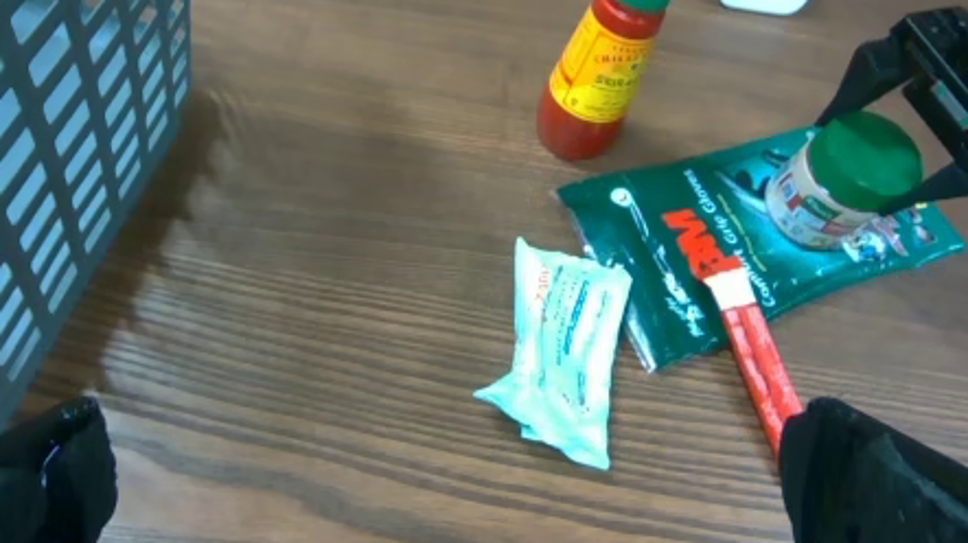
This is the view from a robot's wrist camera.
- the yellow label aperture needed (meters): 0.05
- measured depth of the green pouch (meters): 0.52
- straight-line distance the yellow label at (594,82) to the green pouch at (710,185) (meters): 0.13
